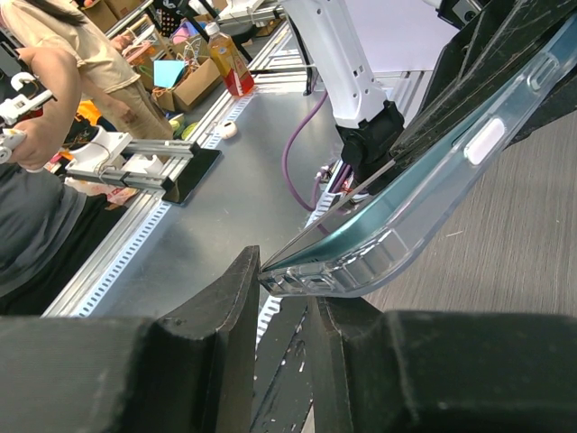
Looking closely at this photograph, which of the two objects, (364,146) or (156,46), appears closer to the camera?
(364,146)

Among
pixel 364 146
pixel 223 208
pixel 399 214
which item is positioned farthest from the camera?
pixel 223 208

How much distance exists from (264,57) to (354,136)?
2.266 ft

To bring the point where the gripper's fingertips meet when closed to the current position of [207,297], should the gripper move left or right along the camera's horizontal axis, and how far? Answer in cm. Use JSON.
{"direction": "left", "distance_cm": 1.9}

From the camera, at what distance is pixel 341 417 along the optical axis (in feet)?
0.230

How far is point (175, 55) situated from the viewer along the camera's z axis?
2.961m

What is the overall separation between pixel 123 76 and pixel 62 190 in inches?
30.46

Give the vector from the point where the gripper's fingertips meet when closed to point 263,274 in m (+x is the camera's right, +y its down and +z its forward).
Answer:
(-0.007, 0.003, -0.023)

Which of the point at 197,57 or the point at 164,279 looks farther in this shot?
the point at 197,57

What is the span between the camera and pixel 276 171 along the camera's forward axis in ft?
2.334

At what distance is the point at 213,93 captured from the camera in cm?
274.7

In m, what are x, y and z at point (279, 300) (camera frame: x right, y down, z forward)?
(-0.015, 0.126, 0.528)

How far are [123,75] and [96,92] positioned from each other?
0.450 ft

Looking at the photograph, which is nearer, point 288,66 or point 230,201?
point 230,201

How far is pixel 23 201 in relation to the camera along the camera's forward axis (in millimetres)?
870

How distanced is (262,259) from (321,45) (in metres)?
0.332

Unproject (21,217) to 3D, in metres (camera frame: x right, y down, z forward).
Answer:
(-0.657, 0.004, 0.854)

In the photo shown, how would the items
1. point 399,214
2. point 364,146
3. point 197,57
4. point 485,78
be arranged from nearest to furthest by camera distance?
point 399,214 → point 485,78 → point 364,146 → point 197,57

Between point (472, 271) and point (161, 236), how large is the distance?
1.849ft

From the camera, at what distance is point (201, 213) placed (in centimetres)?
71.6

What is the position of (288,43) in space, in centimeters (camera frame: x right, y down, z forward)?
(-0.5, -51.7, 105.4)

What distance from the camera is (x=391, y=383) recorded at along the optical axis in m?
0.042

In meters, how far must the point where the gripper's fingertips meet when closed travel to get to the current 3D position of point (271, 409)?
0.365

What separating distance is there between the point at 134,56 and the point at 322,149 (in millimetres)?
2673

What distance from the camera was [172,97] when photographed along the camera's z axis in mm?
2668

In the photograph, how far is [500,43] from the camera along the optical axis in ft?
0.427

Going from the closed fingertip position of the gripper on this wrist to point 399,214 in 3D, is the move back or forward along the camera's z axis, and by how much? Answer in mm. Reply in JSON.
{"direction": "back", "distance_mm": 54}
